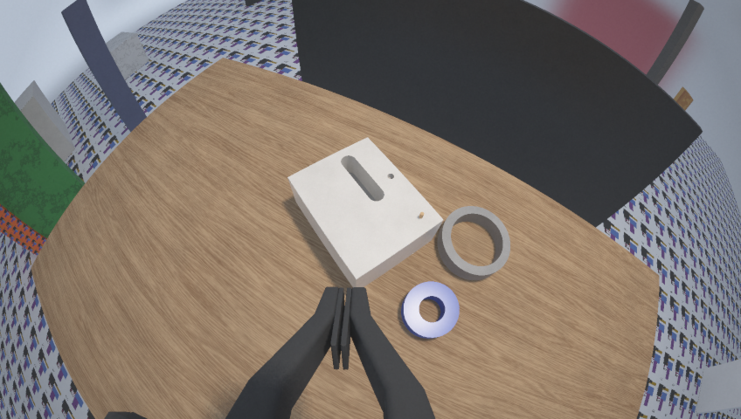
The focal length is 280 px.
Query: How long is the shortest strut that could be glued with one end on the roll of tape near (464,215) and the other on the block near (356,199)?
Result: ~0.8 cm
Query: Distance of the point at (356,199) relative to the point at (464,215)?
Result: ~15.0 cm
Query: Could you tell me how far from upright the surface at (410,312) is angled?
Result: ~90 deg
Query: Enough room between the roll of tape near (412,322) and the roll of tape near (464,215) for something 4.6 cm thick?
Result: no
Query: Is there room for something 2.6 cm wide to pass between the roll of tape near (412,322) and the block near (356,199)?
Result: yes
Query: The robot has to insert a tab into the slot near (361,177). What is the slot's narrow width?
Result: ~2.0 cm
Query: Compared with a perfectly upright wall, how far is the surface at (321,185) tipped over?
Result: ~90 deg
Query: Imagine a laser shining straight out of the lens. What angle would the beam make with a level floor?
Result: ~61 deg
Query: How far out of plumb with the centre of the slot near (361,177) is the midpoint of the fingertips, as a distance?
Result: ~17.8 cm
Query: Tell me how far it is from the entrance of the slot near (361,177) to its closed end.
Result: ~3.7 cm
